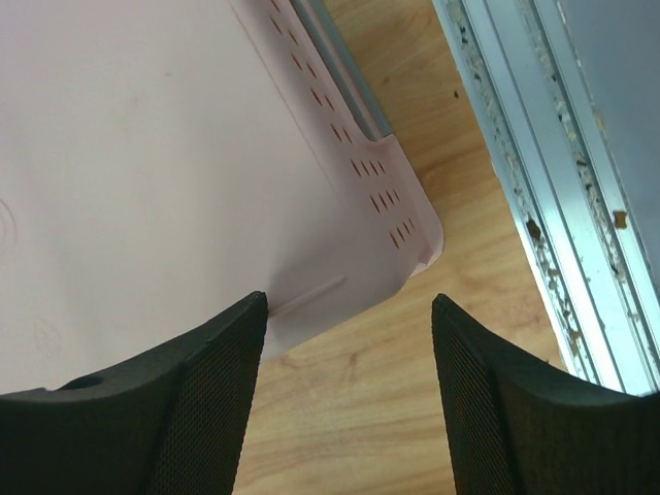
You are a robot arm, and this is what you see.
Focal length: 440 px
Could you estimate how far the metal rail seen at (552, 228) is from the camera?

23.1 cm

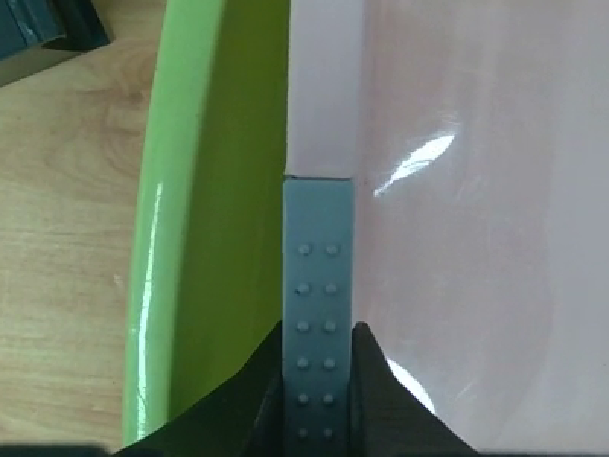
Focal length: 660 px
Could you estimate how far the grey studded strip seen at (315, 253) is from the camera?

9.7 cm

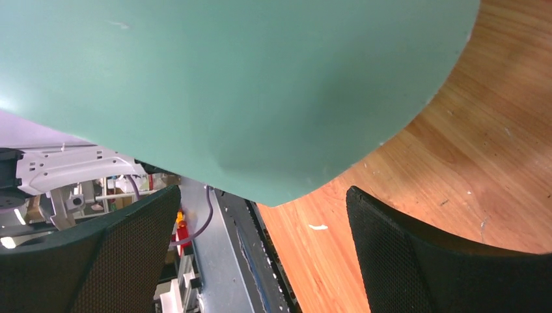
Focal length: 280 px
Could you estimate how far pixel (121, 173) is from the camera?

51.6 cm

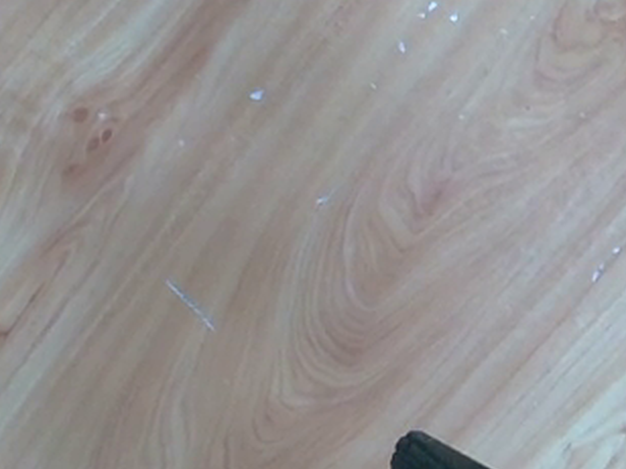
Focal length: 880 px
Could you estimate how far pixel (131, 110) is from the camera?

29.1 cm

